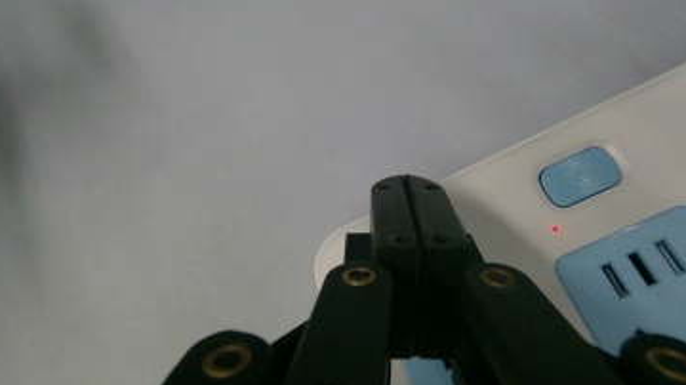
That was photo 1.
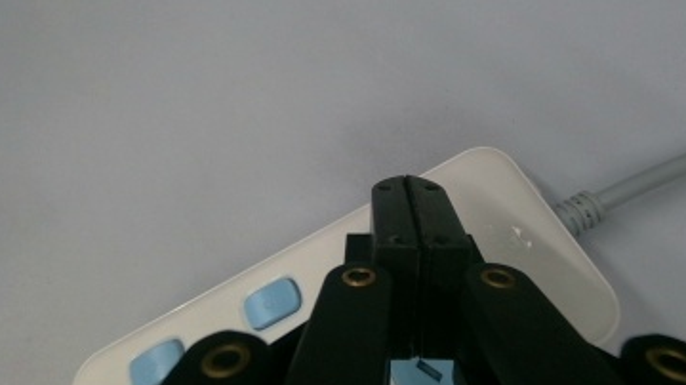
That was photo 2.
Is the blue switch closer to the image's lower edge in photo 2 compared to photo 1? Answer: yes
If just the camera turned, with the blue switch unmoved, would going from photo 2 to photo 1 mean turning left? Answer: yes
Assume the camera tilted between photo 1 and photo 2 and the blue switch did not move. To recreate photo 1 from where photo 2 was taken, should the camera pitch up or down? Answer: down
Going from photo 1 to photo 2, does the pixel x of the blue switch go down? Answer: yes
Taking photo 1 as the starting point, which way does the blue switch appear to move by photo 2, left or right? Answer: left
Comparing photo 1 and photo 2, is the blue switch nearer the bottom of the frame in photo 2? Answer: yes
